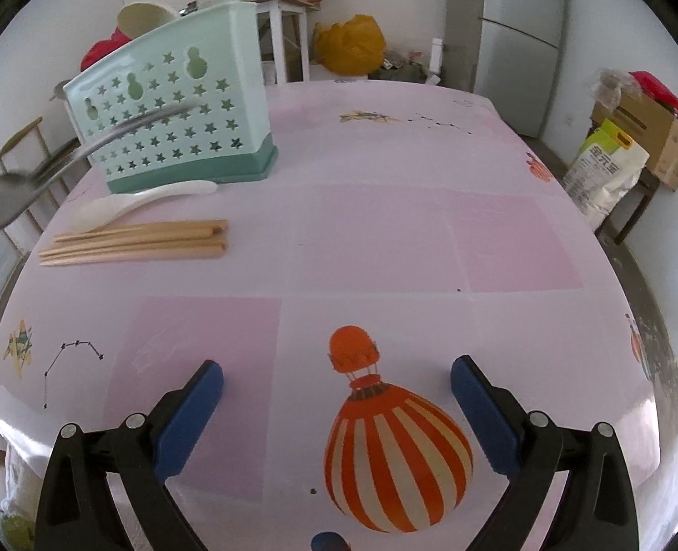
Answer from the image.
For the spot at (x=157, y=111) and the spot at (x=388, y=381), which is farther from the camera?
spot at (x=157, y=111)

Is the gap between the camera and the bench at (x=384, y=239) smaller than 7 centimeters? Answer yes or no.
No

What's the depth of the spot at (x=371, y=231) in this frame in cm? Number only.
15.8

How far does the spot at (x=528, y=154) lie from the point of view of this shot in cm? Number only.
23.6

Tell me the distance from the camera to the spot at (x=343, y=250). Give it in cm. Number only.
15.0

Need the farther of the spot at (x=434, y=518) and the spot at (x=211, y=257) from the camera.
spot at (x=211, y=257)

